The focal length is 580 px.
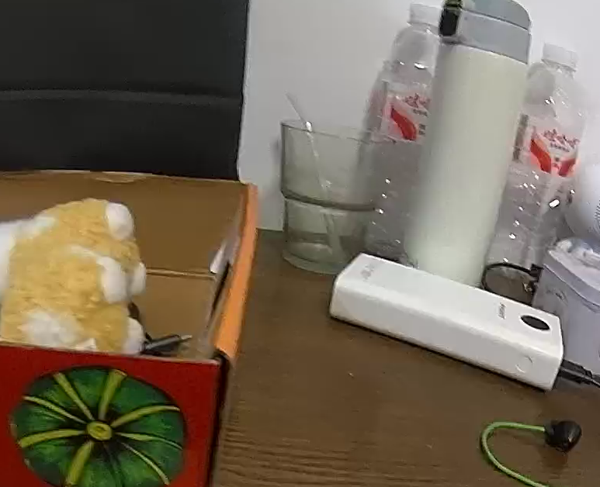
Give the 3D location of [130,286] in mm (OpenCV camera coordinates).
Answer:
(-79, 19, 262)

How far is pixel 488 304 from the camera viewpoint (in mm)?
363

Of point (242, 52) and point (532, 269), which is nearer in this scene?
point (242, 52)

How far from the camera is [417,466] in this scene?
0.791ft

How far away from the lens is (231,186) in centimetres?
37.2

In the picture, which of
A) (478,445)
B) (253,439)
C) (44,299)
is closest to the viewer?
(44,299)

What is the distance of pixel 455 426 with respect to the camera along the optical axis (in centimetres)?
27.6

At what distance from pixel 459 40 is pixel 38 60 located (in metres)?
0.289

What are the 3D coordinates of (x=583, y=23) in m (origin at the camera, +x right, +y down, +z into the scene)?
(0.282, -0.235, 0.499)

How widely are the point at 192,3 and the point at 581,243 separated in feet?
1.318

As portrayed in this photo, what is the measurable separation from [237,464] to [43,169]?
285mm

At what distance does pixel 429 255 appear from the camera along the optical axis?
0.409 m

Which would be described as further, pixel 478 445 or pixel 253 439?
pixel 478 445

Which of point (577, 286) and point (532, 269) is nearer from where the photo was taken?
point (577, 286)

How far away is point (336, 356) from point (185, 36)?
236 millimetres

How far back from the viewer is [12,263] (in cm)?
23.6

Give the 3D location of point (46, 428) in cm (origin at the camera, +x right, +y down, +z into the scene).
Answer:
(-8.1, 5.7, 16.5)

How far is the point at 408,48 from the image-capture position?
0.475 m

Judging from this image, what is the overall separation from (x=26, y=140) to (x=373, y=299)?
0.897ft

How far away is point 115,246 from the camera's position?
0.254 m

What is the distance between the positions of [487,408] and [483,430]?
0.070 feet

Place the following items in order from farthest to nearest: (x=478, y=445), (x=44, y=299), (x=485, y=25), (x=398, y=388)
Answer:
1. (x=485, y=25)
2. (x=398, y=388)
3. (x=478, y=445)
4. (x=44, y=299)

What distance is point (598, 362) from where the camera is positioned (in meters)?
0.356
